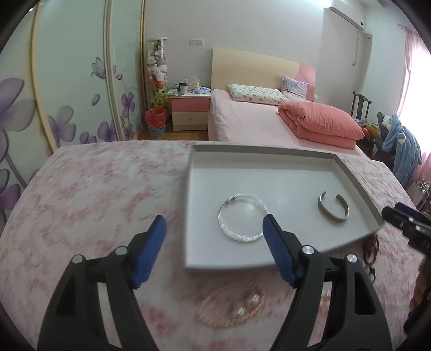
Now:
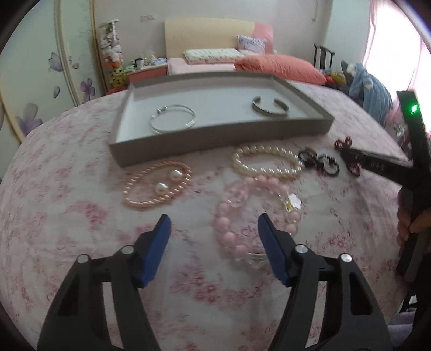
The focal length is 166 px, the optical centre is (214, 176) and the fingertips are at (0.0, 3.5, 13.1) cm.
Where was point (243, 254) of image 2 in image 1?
out of view
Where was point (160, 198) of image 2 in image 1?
[234, 319]
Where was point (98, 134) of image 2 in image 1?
[151, 211]
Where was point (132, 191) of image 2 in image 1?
[206, 308]
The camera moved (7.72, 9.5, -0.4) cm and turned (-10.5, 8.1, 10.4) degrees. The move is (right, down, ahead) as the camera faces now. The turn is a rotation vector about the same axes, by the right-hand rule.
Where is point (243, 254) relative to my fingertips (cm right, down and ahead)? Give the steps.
In image 1: out of view, so can't triangulate
Depth by eye ≈ 12.2 cm
Right of the camera ≈ 2.3 cm
Down from the camera ≈ 6.3 cm
Offset = (right, down, depth) − fingertips = (2.3, 6.3, 12.2) − (0.0, 3.5, 13.1) = (2.3, 2.8, -0.9) cm
Between the fingers? no
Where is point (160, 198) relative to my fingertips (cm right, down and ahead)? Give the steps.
In image 1: (234, 319)
Lens distortion: too large to triangulate
Depth by eye ≈ 14.9 cm
Right of the camera ≈ -5.1 cm
Down from the camera ≈ 2.1 cm
Offset = (right, down, depth) − fingertips = (-5.1, 2.1, 14.9) − (0.0, 3.5, 13.1) = (-5.1, -1.4, 1.8) cm
Between the fingers? no
